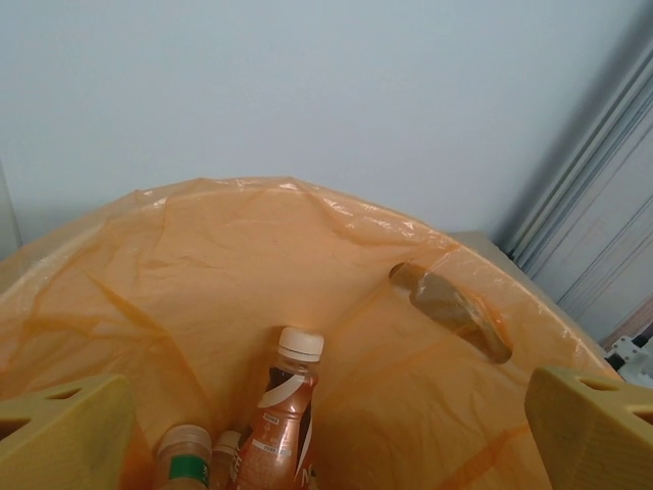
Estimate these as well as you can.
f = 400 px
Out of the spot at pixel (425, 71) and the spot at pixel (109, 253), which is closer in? the spot at pixel (109, 253)
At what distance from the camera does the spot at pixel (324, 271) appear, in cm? ~27.4 cm
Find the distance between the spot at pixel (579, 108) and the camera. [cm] ~75.7 cm
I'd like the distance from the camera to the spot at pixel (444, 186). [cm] ~76.4 cm
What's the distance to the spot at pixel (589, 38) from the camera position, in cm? ~66.2 cm
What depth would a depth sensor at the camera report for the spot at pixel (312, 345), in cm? ~28.8 cm
